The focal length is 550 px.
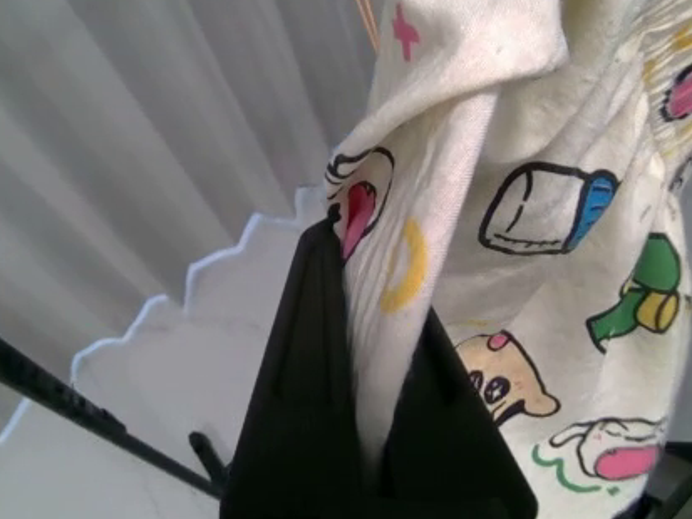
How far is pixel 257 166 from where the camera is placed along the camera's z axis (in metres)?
1.444

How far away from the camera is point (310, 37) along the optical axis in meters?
1.363

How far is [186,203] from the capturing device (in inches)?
55.63

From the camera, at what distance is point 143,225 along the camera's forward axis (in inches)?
53.72

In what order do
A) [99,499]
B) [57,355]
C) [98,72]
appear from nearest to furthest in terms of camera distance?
[98,72]
[99,499]
[57,355]

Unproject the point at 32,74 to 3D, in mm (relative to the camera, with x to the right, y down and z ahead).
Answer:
(-610, -361, 1000)

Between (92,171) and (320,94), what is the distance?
0.637m

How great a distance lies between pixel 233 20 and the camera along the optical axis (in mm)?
1206

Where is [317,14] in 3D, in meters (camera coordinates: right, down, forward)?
(-0.072, -0.610, 1.340)

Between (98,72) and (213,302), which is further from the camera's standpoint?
(213,302)

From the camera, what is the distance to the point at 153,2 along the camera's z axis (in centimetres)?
106.9

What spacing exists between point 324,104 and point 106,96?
0.605 meters

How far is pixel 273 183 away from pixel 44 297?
0.658m

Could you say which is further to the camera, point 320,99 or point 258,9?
point 320,99

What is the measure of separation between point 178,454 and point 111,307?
17.58 inches

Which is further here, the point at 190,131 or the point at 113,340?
the point at 113,340

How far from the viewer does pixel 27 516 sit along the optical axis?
1243mm

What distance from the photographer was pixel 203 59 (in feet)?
3.969

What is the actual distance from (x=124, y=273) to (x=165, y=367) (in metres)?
0.272

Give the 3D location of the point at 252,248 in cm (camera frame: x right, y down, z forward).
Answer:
(-27.6, -3.2, 157.6)

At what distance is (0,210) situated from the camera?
109.9 centimetres

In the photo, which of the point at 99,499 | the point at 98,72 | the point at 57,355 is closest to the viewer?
the point at 98,72

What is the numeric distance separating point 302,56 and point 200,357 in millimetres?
820
